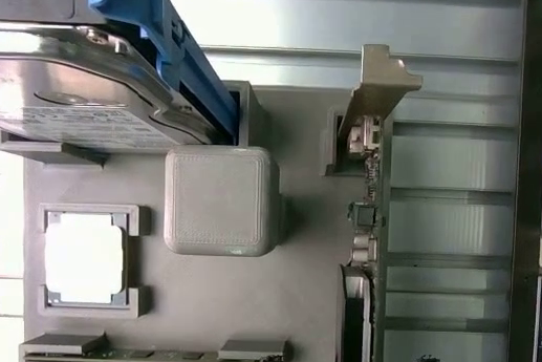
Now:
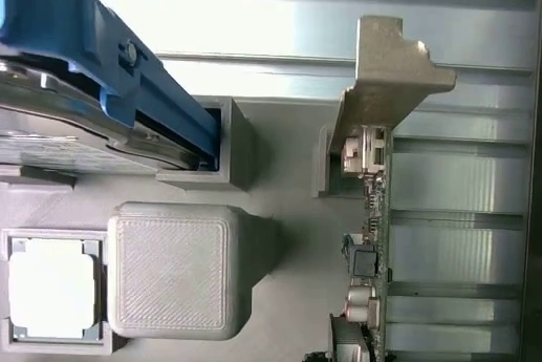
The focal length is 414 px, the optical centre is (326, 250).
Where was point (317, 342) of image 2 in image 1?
[324, 309]
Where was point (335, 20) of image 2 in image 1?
[342, 18]
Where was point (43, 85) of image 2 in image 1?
[117, 50]
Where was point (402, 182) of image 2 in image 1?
[400, 162]
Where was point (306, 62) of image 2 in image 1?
[314, 54]
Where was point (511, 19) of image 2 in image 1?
[498, 15]
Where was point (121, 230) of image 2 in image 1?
[176, 164]
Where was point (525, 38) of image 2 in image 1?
[512, 31]
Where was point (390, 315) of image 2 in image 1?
[392, 284]
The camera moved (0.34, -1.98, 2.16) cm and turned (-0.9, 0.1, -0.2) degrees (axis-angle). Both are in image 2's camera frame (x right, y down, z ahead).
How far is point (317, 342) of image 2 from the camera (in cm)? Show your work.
Match in image 1: (324, 309)
Lens distortion: small
With the camera's turn undone = (324, 309) rotated by (0.9, -0.1, 0.2) degrees = (323, 302)
Parallax in y = 302 - 342 = -40 px
Pixels from centre = 302 - 250 = 52 px
Depth = (focal length * move down - pixels from centre * move ahead) / parallax = (414 * (-1.98) - 52 * 2.16) / (-40) = (-819.72 - 112.32) / (-40) = -932.04 / (-40) = 23.3 cm
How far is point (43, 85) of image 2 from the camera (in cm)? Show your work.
Match in image 1: (117, 50)
Lens distortion: small
With the camera's turn undone = (117, 50) rotated by (0.9, -0.1, 0.2) degrees = (115, 41)
Parallax in x = 115 - 43 = 72 px
Pixels from centre = 115 - 326 = -211 px
Depth = (focal length * move right - pixels from centre * move ahead) / parallax = (414 * 0.34 - (-211) * 2.16) / 72 = (140.76 - (-455.76)) / 72 = 596.52 / 72 = 8.3 cm
